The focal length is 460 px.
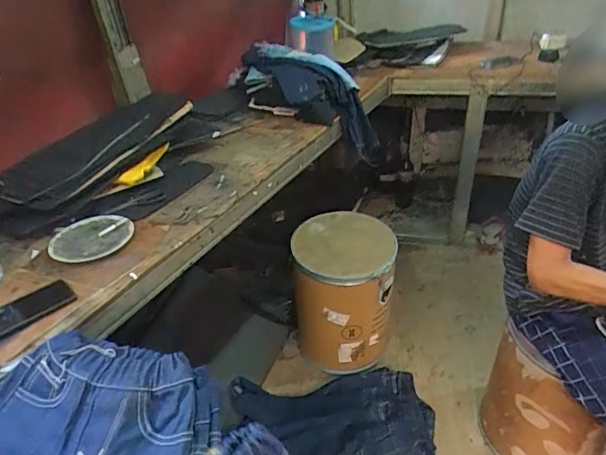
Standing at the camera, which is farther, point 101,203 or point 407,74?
point 407,74

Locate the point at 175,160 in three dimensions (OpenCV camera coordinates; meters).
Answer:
(-0.344, -0.182, 1.233)

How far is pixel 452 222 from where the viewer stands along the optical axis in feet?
7.25

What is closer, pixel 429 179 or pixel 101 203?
pixel 101 203

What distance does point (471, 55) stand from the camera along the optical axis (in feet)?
7.27

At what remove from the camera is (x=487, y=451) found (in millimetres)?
1407

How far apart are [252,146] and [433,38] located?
4.018 ft

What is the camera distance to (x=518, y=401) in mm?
1254

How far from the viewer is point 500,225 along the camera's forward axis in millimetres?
2259

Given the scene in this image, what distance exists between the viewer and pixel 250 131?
1.44 metres

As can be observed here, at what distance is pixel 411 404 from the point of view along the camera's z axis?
4.976 ft

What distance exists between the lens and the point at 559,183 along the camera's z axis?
911 mm

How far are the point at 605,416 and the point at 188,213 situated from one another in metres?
1.05

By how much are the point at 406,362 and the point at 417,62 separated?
1.29 metres

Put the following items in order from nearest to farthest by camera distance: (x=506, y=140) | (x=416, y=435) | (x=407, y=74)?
(x=416, y=435), (x=407, y=74), (x=506, y=140)

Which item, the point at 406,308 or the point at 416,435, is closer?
the point at 416,435

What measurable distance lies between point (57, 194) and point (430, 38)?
1.70m

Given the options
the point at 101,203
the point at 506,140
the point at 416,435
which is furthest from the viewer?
the point at 506,140

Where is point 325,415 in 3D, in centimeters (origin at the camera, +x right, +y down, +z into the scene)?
(7.5, 62.4, 151.4)

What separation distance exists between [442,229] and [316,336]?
105.7 cm

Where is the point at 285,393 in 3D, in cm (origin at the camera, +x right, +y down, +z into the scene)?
(-6.4, 61.5, 169.0)

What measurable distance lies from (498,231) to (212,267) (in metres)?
1.38

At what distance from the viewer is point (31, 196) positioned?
101.5 cm
